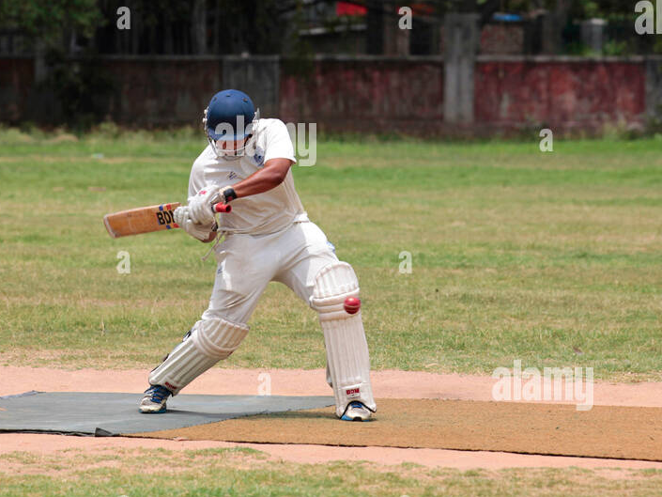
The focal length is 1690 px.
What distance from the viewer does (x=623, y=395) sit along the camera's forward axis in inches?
484

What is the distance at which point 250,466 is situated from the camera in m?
9.48

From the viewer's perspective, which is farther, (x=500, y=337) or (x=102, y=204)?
(x=102, y=204)

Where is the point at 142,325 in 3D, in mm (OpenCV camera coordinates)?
(-1774, 724, 15864)

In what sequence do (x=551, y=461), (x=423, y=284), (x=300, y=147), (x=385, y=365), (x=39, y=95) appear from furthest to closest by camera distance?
(x=39, y=95), (x=300, y=147), (x=423, y=284), (x=385, y=365), (x=551, y=461)

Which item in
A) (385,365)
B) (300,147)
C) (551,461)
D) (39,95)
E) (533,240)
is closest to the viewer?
(551,461)

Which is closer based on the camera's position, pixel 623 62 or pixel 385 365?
pixel 385 365

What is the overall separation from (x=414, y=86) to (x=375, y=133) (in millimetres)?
1669

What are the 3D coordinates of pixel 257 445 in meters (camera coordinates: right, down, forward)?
(-0.44, 1.18, 10.12)

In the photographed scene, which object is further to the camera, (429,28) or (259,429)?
(429,28)

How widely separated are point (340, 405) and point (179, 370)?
1.09 metres

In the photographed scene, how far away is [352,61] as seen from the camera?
46242mm

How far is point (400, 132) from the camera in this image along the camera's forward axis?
45990mm

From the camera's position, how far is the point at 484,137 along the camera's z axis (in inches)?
1770

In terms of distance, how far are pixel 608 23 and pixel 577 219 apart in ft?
71.2

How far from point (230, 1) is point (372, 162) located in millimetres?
13520

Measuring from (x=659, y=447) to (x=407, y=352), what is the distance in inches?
177

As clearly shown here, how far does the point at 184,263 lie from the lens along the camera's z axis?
20.8 meters

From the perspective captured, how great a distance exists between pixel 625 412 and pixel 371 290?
701 centimetres

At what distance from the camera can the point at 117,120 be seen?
46.2 m

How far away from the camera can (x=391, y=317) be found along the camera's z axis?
16.4m

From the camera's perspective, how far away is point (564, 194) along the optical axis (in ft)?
98.4

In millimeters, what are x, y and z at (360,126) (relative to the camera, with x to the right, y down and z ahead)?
(800, -3352, 46379)
